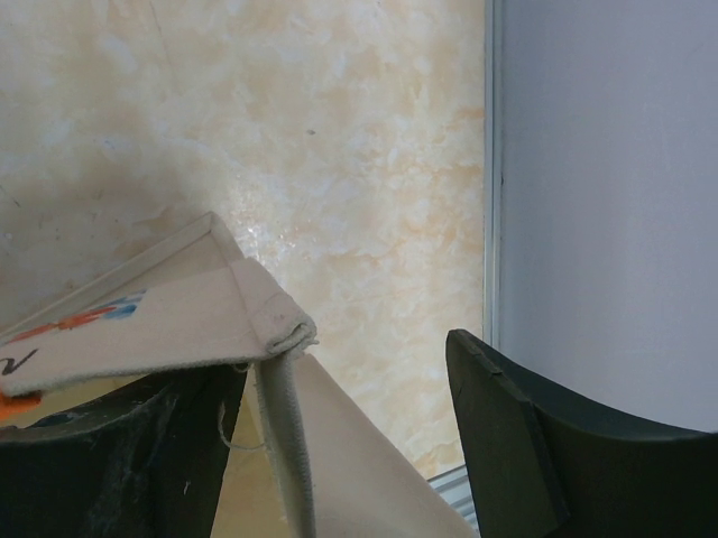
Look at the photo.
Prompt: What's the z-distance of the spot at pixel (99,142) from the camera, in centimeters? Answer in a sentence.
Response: From the viewpoint of this photo, the spot at pixel (99,142) is 28 cm away.

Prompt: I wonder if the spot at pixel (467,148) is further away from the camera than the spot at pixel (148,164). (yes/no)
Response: Yes.

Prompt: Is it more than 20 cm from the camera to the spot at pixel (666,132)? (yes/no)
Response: Yes.

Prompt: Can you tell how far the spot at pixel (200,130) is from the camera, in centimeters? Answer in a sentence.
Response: The camera's distance to the spot at pixel (200,130) comes out to 30 cm.

